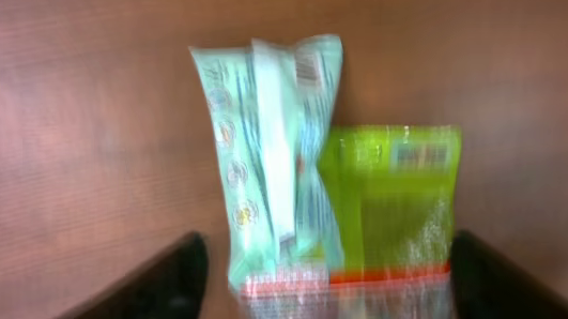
The along-axis distance from the fingertips to the green snack packet @ column 388, row 165 works out to 5 inches.
The green snack packet @ column 388, row 165 is positioned to the gripper's right.
